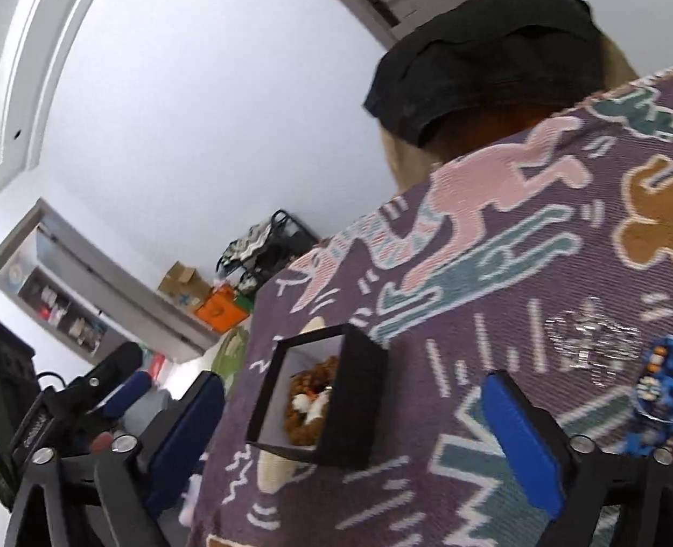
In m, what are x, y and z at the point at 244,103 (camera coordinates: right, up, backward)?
(-0.490, 0.890, -1.529)

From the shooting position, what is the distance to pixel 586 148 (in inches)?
10.53

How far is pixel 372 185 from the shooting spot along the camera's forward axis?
1816 mm

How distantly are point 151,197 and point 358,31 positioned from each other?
1679mm

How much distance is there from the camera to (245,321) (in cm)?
258.9

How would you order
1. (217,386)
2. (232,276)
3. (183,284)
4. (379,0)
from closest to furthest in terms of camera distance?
1. (217,386)
2. (379,0)
3. (232,276)
4. (183,284)

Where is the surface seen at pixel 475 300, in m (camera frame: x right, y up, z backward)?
(0.122, -0.023, -0.274)

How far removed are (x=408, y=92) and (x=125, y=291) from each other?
2781mm

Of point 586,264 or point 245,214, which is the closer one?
point 586,264

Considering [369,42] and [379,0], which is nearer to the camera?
[379,0]

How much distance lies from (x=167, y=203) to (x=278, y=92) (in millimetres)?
1101

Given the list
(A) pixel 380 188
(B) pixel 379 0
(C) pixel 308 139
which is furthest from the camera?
(A) pixel 380 188

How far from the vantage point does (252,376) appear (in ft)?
1.492

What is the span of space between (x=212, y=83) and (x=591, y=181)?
176.4cm

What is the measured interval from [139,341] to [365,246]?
11.211ft

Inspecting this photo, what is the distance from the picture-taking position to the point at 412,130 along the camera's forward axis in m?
0.507

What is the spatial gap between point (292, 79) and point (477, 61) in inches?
48.41

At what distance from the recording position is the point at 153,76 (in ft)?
4.621

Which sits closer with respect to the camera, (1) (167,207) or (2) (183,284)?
(1) (167,207)

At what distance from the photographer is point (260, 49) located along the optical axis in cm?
131.8

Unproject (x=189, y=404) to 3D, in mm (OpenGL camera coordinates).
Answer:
(-47, -41, -91)

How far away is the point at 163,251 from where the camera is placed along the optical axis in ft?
7.778

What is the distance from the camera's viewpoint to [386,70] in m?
0.552
